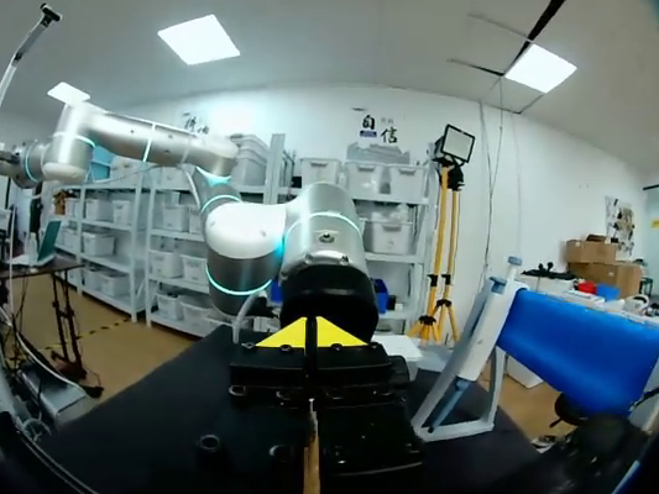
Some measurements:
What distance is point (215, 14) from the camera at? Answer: 1220 millimetres
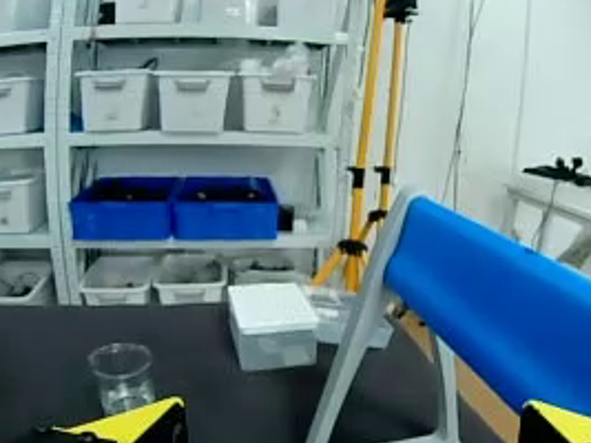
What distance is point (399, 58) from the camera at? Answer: 1970 millimetres
